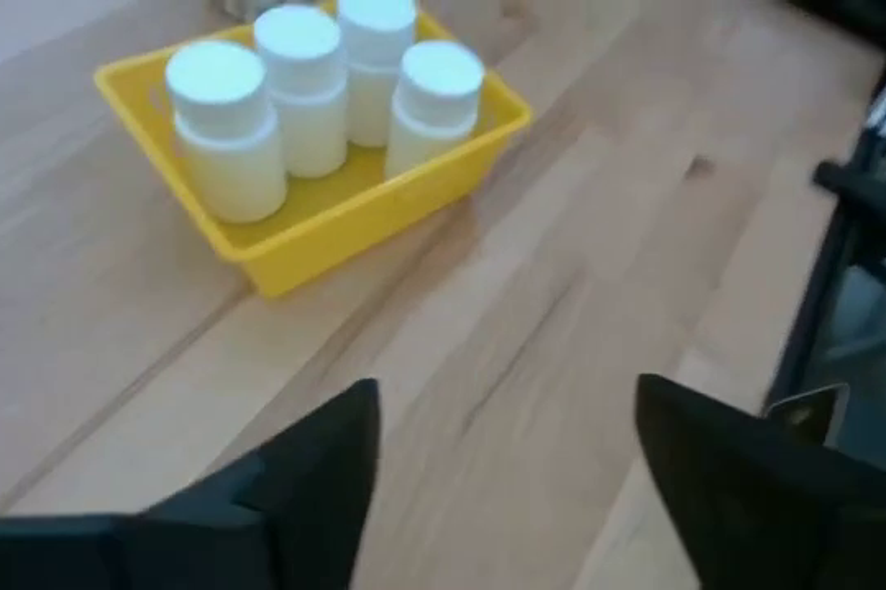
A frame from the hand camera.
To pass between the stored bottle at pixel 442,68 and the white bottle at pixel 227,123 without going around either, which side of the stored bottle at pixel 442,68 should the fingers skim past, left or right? left
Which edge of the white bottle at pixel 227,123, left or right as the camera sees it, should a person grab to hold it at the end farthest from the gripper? left
